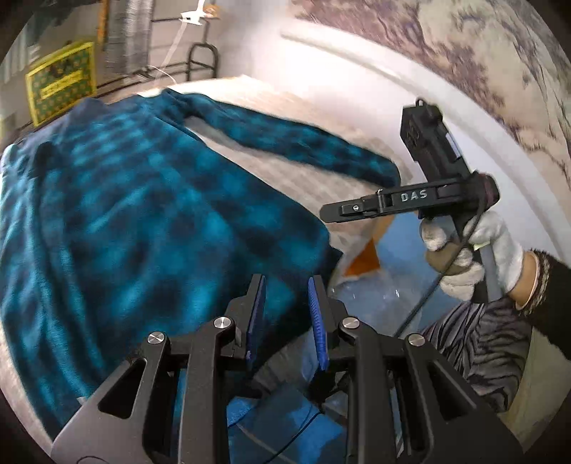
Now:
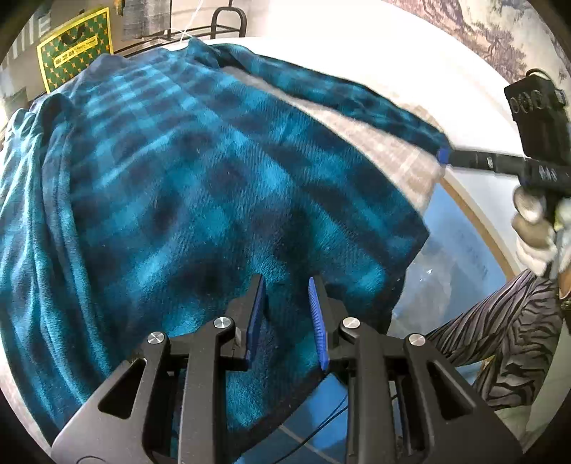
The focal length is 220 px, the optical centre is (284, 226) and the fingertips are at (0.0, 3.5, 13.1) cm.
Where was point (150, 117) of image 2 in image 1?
[126, 171]
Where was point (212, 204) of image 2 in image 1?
[173, 248]
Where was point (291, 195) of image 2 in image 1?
[231, 240]
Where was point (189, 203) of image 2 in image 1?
[157, 247]
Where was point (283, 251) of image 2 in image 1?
[226, 286]
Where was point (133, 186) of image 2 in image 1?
[115, 233]
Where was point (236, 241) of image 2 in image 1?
[191, 277]
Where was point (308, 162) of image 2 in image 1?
[247, 213]
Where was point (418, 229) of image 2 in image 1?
[336, 262]
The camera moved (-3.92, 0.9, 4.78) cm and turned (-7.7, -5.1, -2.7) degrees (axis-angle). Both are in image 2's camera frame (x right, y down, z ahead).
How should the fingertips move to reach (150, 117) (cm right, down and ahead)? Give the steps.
In image 1: (126, 171)
Lens distortion: too large to triangulate
Depth by eye ≈ 18.3 cm
Right of the camera ≈ -14.4 cm
Down from the camera ≈ -11.7 cm
From the fingertips = (right, down, depth) − fingertips = (-14.4, -11.7, 18.3) − (0.0, 3.5, 13.1) = (-14.4, -15.2, 5.2) cm
Between the fingers? no
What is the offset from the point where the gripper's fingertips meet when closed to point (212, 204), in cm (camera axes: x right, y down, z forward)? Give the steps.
In image 1: (173, 248)
Lens distortion: too large to triangulate
Depth by eye ≈ 13.9 cm
Right of the camera ≈ -4.7 cm
Down from the camera ≈ -1.4 cm
From the fingertips = (right, down, depth) − fingertips = (-4.7, -1.4, 13.9) − (0.0, 3.5, 13.1) = (-4.7, -4.9, 0.8) cm
Between the fingers? no
